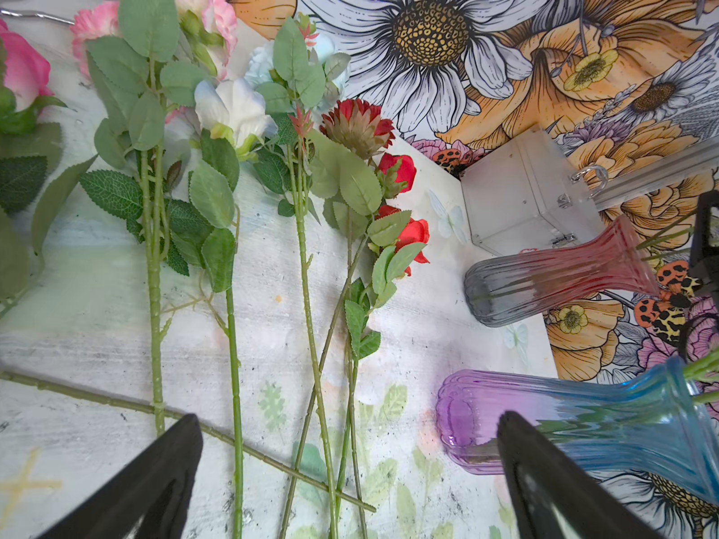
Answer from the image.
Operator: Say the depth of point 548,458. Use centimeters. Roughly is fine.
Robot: 8
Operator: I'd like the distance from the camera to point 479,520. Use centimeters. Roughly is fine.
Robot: 37
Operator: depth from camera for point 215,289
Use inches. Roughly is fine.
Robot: 9
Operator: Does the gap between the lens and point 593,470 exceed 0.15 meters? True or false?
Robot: true
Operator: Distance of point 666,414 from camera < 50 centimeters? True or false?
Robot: true
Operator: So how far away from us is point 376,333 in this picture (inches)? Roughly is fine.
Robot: 14
